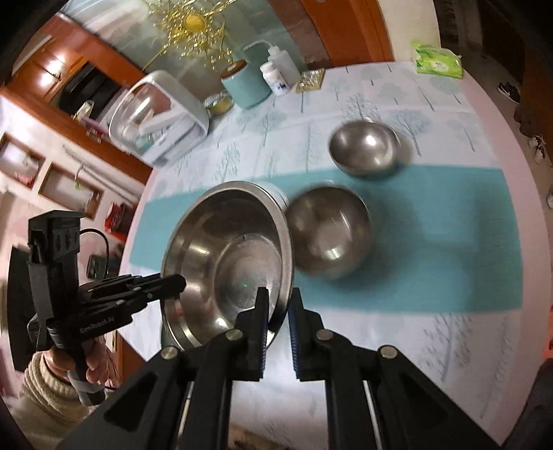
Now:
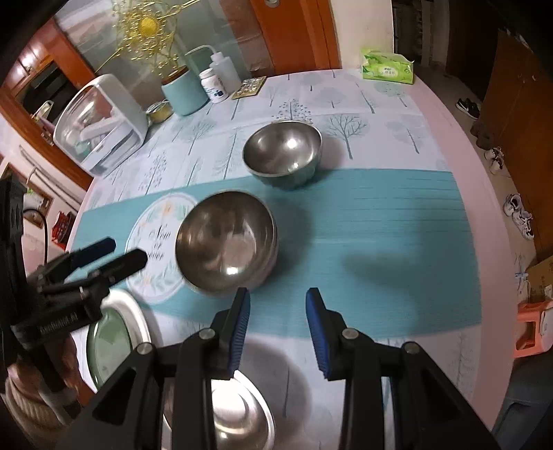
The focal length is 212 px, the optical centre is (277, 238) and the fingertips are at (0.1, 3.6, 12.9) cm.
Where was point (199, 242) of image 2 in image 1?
[299, 230]
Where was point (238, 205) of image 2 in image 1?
[335, 197]
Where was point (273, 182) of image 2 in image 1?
[357, 176]
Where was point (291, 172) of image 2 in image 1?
[375, 168]
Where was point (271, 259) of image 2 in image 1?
[366, 246]
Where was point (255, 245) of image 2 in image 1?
[349, 233]
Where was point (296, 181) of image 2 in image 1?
[377, 176]
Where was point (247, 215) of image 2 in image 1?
[342, 206]
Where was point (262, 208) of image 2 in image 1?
[357, 200]
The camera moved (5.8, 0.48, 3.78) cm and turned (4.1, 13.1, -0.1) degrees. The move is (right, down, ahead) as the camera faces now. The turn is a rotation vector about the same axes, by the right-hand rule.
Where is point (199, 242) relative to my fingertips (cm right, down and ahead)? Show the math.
Match in image 1: (299, 230)
Lens distortion: too large to triangulate
Depth ≈ 24.4 cm
Right of the camera ≈ -9.4 cm
Down from the camera ≈ 0.5 cm
Offset = (right, down, depth) - fingertips = (-9.4, 0.5, 24.4) - (0.1, 3.6, 12.9) = (-9.5, -3.1, 11.5) cm
Between the fingers? no
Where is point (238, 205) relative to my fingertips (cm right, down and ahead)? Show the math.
Match in image 1: (335, 197)
Lens distortion: too large to triangulate
Depth ≈ 23.1 cm
Right of the camera ≈ -4.4 cm
Down from the camera ≈ -3.7 cm
Offset = (right, down, depth) - fingertips = (-4.4, -3.7, 23.1) - (0.1, 3.6, 12.9) = (-4.5, -7.3, 10.2) cm
Between the fingers? no
